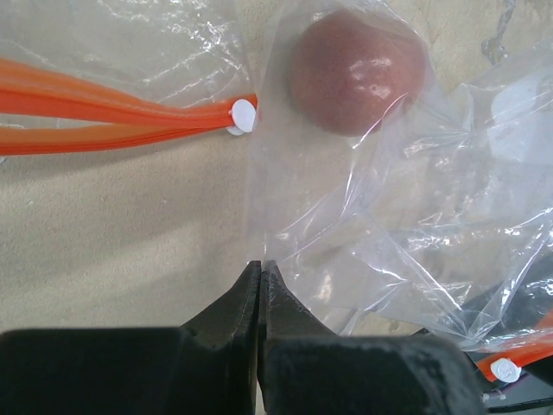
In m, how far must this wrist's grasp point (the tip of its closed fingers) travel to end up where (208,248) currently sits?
0.048

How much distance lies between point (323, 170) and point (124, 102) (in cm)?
13.0

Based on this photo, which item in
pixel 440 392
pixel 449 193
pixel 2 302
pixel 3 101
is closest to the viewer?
pixel 440 392

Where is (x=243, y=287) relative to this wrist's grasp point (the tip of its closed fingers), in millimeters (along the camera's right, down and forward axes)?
(-4, 0, -40)

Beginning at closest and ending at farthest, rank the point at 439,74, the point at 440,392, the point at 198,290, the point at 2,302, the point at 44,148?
1. the point at 440,392
2. the point at 44,148
3. the point at 2,302
4. the point at 198,290
5. the point at 439,74

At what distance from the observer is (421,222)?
10.58 inches

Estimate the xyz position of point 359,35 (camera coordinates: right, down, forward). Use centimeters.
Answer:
(3.8, -8.4, 16.0)

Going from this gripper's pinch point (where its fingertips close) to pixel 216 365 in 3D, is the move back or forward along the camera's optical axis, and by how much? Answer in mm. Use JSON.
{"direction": "back", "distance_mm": 103}

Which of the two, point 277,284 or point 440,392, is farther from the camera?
point 277,284

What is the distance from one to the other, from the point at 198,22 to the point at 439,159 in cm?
19.7

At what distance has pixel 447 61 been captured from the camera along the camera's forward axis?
0.237 meters

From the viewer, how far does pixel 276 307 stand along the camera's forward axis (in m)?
0.091

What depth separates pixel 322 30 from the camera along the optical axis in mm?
163

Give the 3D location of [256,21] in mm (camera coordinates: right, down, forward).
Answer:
(-12, -92, 162)

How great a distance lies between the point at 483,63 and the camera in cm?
25.8

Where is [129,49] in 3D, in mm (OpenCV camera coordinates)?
(-63, -67, 139)

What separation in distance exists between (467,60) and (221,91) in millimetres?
195

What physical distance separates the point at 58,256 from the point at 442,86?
0.261 m

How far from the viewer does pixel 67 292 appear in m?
0.154

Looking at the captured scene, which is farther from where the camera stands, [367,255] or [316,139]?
[367,255]

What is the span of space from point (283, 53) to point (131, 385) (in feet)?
0.569

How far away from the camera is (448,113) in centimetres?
24.9

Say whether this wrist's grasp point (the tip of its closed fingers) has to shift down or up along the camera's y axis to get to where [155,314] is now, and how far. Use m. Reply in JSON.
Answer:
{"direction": "down", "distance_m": 0.031}

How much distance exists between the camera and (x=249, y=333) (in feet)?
0.246

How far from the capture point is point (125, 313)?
0.562ft

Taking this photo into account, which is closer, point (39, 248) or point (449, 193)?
point (39, 248)

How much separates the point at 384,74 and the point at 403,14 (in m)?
0.074
